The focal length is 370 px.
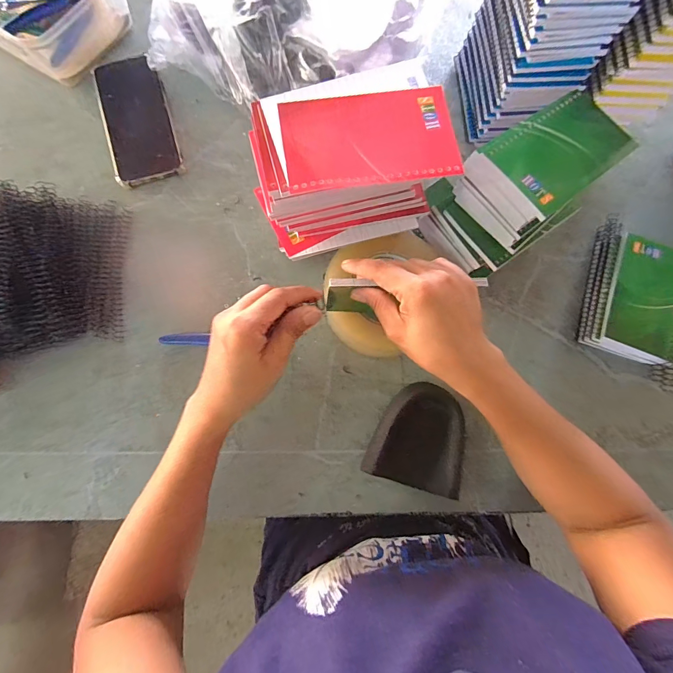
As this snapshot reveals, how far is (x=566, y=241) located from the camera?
46.0cm

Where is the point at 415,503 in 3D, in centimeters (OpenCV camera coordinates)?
(8.6, 18.0, 40.4)

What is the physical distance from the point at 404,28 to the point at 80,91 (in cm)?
41.3

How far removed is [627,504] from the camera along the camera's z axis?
0.974 ft

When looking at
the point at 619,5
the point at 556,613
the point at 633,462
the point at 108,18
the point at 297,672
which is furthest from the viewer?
the point at 108,18

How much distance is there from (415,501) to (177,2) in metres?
0.64

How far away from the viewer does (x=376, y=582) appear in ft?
0.91

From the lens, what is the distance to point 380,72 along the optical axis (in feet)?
0.98

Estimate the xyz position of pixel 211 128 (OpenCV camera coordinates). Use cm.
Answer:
(-16.0, -26.7, 47.9)

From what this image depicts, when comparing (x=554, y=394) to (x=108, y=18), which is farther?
(x=108, y=18)

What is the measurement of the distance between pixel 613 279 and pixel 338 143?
0.35m

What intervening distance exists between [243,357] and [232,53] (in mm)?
395

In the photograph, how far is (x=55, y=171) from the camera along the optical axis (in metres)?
0.46

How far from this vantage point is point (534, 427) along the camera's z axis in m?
0.29

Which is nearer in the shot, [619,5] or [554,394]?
[619,5]

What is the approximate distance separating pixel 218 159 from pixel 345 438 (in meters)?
0.37

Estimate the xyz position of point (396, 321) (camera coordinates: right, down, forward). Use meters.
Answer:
(0.047, -0.012, 0.290)

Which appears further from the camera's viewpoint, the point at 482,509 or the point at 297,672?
the point at 482,509

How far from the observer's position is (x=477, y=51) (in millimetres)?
451

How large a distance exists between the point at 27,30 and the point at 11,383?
0.43 metres

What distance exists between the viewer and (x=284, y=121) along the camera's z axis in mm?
286

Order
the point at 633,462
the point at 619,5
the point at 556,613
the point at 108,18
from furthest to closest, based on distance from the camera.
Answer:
the point at 108,18 > the point at 633,462 > the point at 619,5 > the point at 556,613

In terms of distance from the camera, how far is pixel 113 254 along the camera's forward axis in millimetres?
436
